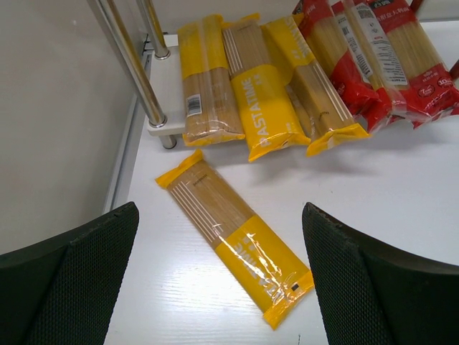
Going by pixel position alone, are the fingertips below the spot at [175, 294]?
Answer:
no
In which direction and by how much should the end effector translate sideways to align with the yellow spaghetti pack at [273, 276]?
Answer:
0.064 metres to the right
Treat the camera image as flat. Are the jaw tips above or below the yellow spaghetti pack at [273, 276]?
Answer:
above
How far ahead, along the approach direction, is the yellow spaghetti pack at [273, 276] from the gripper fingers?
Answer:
0.051 metres
